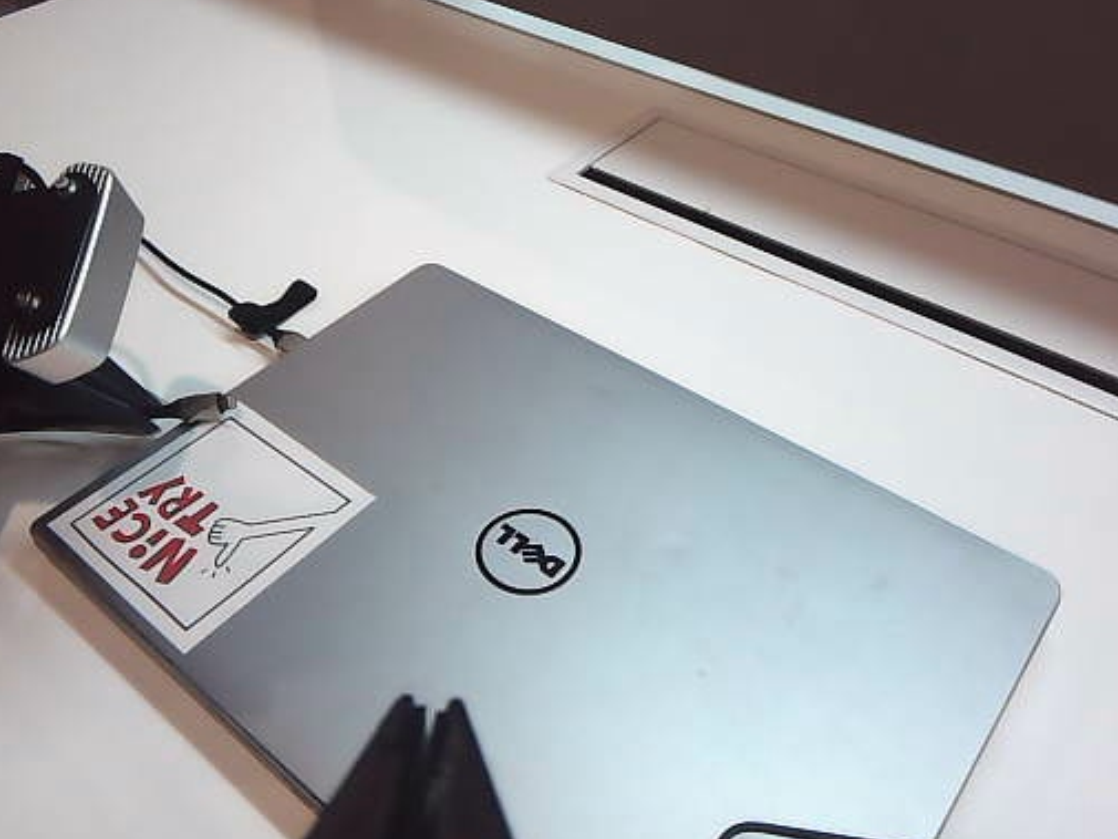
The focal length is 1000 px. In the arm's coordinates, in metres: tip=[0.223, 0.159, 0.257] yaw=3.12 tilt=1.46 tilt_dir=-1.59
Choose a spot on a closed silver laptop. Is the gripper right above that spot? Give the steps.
Closed silver laptop: at (561, 576)
Where the gripper would land: below the image
Error right in the image ≈ 0.022 m
Error up in the image ≈ 0.193 m
Image right, in the arm's axes = (cos(yaw), sin(yaw)) = (cos(3.12), sin(3.12)) = (-1.000, 0.022)
Image up, in the arm's axes = (-sin(yaw), cos(yaw)) = (-0.022, -1.000)
Move = error right × image right + error up × image up = 0.022 × (-1.000, 0.022) + 0.193 × (-0.022, -1.000) = (-0.026, -0.193) m
New position = tip + move = (0.223, 0.159) + (-0.026, -0.193) = (0.197, -0.034) m
Distance to move = √((-0.026)² + (-0.193)²) = 0.195 m
Lined up (within 0.02 m)? 0.195 ≥ 0.02, so no
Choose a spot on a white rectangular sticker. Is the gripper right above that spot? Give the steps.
White rectangular sticker: at (211, 523)
Where the gripper would land: below the image
Error right in the image ≈ -0.116 m
Error up in the image ≈ 0.216 m
Image right, in the arm's axes = (cos(yaw), sin(yaw)) = (cos(3.12), sin(3.12)) = (-1.000, 0.022)
Image up, in the arm's axes = (-sin(yaw), cos(yaw)) = (-0.022, -1.000)
Move = error right × image right + error up × image up = -0.116 × (-1.000, 0.022) + 0.216 × (-0.022, -1.000) = (0.111, -0.219) m
New position = tip + move = (0.223, 0.159) + (0.111, -0.219) = (0.334, -0.060) m
Distance to move = √(0.111² + (-0.219)²) = 0.246 m
Lined up (within 0.02 m)? 0.246 ≥ 0.02, so no
